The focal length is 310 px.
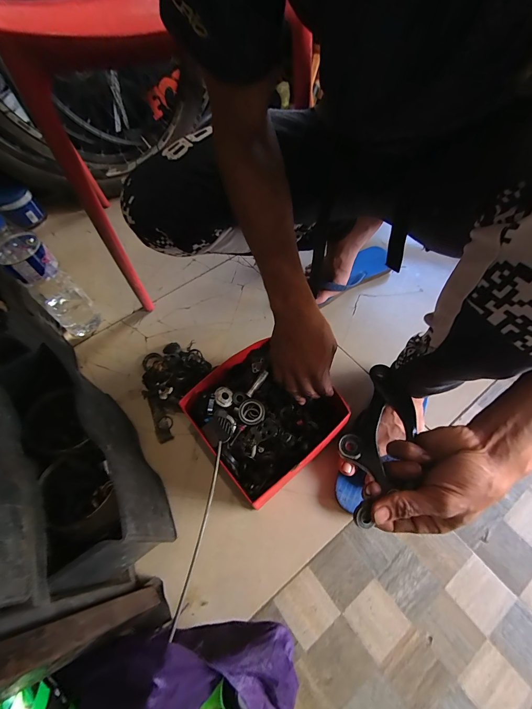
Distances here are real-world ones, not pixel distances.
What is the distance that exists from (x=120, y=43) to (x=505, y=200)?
1.454ft

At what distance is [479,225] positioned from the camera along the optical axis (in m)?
0.236

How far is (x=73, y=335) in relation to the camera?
692 millimetres

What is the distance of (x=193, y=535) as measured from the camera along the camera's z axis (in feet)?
1.561

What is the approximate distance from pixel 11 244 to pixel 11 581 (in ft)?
1.742

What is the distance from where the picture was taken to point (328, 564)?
1.462 ft

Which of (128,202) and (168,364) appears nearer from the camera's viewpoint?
(128,202)

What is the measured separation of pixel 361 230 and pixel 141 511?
60.0cm

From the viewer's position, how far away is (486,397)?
1.814 feet

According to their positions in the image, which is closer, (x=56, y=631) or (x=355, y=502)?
(x=56, y=631)

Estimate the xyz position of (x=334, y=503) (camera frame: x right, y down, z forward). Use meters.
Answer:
(0.109, 0.235, 0.484)

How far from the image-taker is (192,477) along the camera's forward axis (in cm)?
51.7

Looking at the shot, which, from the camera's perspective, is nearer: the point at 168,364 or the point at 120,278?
the point at 168,364

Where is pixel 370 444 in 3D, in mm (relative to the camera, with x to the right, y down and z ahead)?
(111, 95, 326)

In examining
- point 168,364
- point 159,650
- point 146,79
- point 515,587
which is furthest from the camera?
point 146,79

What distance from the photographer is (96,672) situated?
35.8 centimetres

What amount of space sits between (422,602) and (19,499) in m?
0.511

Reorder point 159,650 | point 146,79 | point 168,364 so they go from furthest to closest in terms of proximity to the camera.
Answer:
point 146,79
point 168,364
point 159,650

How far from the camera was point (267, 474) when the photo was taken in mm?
477

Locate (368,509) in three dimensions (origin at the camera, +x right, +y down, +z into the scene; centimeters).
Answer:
(9.5, 14.2, 28.2)

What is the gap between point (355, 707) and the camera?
37.4 cm

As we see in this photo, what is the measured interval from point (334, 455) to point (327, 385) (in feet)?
0.471

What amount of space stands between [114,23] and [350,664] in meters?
1.002
